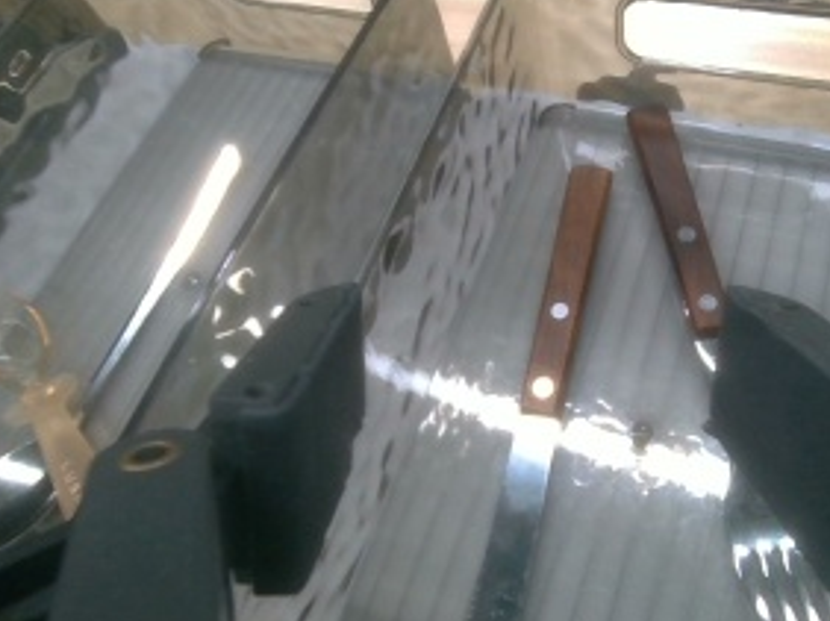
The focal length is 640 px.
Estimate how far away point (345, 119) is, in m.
0.211
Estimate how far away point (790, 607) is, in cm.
18.2
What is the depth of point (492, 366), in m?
0.230
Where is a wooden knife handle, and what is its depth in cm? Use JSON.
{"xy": [557, 322], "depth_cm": 22.1}
